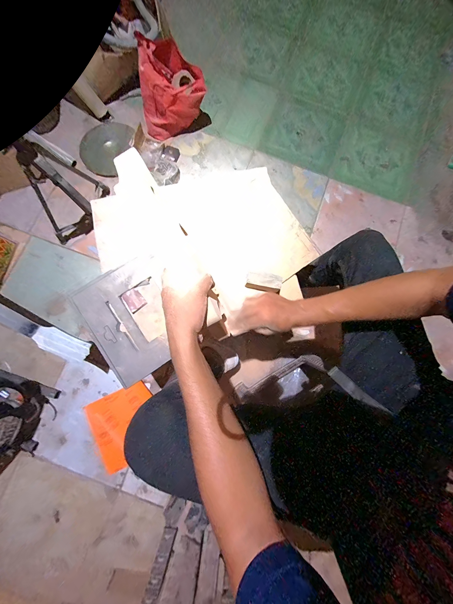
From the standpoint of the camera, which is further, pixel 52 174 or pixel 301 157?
pixel 301 157

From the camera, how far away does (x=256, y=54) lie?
131.5 centimetres

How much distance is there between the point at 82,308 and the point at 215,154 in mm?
987

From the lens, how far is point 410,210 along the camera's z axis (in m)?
1.044

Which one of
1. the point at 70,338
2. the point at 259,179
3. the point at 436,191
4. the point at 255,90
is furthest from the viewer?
the point at 255,90

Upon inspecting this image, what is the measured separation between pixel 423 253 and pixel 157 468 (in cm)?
129.8

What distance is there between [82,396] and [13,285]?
56.1 cm

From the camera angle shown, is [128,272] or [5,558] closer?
[128,272]

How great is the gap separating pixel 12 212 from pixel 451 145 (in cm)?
199.8

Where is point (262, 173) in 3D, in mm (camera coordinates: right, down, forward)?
(102, -370, 670)

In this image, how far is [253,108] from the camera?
3.824 ft

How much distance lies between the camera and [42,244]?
1.034 meters

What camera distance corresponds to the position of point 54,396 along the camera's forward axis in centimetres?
91.8

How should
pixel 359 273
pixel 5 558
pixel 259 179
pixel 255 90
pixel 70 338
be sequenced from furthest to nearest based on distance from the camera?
pixel 255 90, pixel 5 558, pixel 70 338, pixel 259 179, pixel 359 273

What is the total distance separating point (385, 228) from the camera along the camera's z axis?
3.456ft

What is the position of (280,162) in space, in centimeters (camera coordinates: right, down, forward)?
(25.9, -66.8, 111.7)

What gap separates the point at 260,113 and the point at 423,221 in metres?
0.935

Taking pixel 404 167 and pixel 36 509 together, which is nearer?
pixel 36 509

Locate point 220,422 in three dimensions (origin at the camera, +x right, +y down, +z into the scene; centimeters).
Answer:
(-0.7, 15.1, 29.2)

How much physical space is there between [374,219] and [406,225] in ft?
0.505

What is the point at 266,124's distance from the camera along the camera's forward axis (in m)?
1.166

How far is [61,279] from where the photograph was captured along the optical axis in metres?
1.009

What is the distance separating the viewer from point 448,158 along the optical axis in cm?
107.3
